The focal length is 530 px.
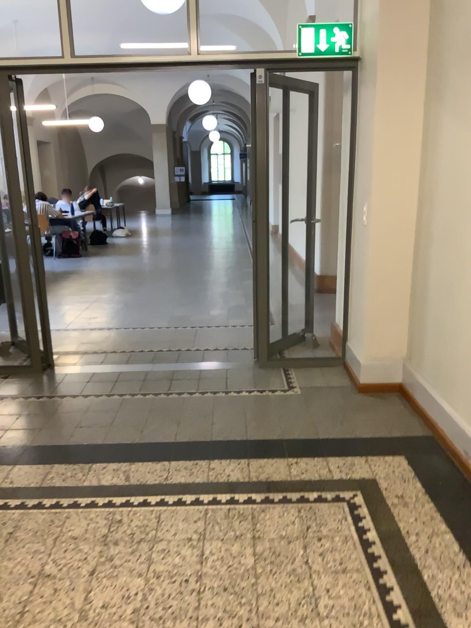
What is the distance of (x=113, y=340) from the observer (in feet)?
15.0

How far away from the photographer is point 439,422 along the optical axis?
9.42 feet

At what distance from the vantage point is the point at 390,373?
3516mm

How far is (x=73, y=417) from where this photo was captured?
10.6 ft

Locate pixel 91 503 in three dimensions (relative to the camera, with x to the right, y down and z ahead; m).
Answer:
(-0.65, 0.88, 2.37)

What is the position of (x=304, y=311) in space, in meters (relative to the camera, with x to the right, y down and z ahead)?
(0.54, 0.03, 4.09)

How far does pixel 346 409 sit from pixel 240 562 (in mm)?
1440

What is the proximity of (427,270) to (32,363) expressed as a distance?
3.00 meters

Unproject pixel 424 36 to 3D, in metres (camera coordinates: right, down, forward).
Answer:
(1.08, -1.54, 2.99)

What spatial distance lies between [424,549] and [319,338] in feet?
8.36

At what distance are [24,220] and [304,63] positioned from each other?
228 cm

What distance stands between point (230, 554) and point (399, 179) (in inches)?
91.7

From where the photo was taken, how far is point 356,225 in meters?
3.63

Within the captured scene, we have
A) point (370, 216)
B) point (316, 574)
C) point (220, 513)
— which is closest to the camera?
point (316, 574)

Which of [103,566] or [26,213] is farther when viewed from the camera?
[26,213]

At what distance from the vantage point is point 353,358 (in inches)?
147

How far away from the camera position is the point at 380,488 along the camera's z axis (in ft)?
8.01

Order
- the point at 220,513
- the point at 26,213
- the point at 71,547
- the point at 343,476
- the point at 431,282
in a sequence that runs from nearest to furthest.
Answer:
the point at 71,547, the point at 220,513, the point at 343,476, the point at 431,282, the point at 26,213

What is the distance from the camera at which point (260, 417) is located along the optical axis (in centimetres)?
318

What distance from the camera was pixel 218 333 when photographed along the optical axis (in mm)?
4734

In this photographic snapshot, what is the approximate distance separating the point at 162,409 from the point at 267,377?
2.79 ft

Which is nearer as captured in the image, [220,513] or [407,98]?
[220,513]

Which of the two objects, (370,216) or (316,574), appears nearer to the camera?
(316,574)
